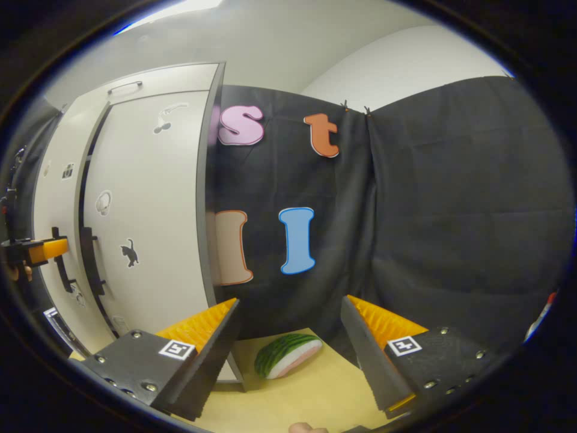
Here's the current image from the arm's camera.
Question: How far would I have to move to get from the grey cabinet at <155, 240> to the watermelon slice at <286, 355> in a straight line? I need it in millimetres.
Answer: 503

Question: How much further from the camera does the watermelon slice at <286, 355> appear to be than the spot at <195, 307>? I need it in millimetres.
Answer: 139

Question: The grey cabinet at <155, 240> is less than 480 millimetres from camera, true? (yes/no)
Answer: Yes.

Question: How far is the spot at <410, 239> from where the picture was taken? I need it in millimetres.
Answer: 746

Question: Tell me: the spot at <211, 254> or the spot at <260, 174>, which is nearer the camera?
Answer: spot at <211, 254>

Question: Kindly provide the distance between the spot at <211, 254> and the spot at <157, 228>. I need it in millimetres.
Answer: 125

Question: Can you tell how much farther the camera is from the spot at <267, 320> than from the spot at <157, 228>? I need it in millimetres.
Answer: 481

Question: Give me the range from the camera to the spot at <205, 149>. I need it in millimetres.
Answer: 322

